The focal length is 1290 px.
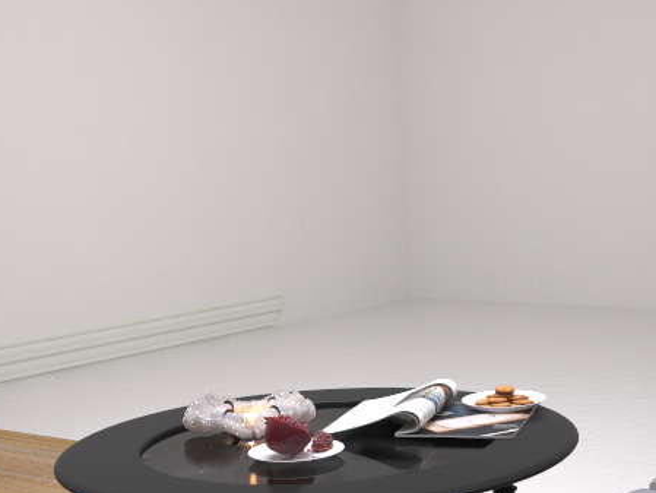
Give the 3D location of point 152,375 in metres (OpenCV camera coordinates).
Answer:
(-0.77, 0.57, 5.86)

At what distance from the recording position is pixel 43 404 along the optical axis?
5323 millimetres

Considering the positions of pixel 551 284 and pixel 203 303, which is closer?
pixel 203 303

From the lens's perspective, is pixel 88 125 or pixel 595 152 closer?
pixel 88 125

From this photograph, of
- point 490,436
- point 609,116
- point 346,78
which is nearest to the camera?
point 490,436

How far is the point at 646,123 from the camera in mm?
7047

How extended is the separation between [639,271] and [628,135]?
766mm

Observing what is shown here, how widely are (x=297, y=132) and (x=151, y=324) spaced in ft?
4.90

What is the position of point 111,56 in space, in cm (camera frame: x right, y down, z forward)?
(-103, -91, 629)

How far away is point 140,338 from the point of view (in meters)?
6.44

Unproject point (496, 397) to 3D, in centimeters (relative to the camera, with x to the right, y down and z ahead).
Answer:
(33, 30, 255)

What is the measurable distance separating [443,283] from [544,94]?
137 cm

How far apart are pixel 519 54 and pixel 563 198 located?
2.91 ft

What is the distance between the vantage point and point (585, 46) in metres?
7.25

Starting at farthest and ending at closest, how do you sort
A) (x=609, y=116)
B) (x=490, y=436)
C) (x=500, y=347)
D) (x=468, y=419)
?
(x=609, y=116)
(x=500, y=347)
(x=468, y=419)
(x=490, y=436)

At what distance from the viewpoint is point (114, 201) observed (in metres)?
6.32

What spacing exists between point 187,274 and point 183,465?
14.6ft

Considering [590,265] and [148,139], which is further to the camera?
[590,265]

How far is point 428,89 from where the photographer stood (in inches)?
314

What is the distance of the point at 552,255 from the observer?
7506mm

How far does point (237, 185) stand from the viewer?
696 cm

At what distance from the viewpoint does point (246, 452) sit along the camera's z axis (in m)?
2.36

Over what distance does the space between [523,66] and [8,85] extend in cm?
307
